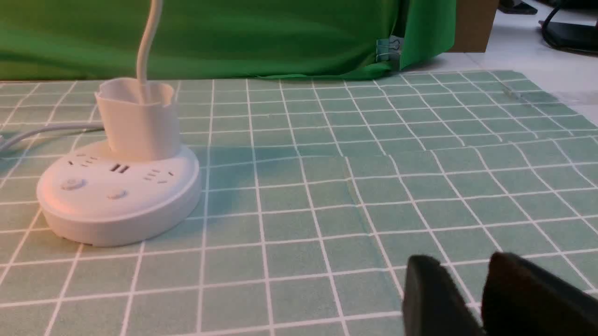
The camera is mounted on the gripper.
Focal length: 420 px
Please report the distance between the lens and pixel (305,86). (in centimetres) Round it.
60 centimeters.
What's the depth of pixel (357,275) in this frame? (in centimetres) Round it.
32 centimeters.
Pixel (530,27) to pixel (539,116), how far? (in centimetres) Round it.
42 centimeters.
